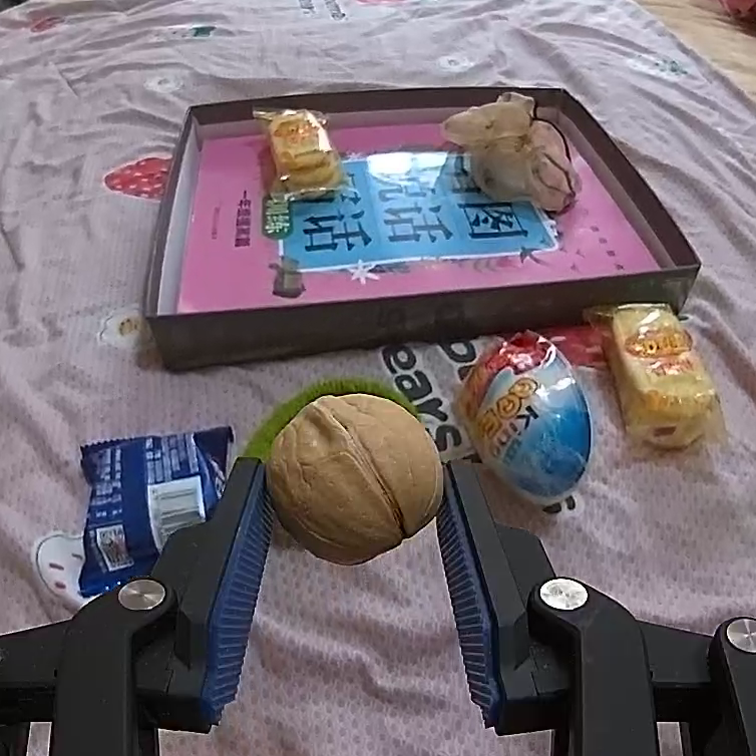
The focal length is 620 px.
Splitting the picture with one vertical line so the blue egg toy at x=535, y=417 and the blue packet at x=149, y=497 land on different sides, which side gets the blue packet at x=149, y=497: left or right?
left

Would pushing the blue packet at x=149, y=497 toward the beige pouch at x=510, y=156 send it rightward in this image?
yes

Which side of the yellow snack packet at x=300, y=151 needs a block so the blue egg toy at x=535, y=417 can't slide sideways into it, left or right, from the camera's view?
right

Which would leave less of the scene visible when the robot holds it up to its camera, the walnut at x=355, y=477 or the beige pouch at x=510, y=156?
the beige pouch

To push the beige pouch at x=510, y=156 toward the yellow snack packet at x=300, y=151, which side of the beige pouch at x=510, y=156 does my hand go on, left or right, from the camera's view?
right

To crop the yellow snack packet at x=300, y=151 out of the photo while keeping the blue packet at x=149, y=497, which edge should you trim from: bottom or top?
top

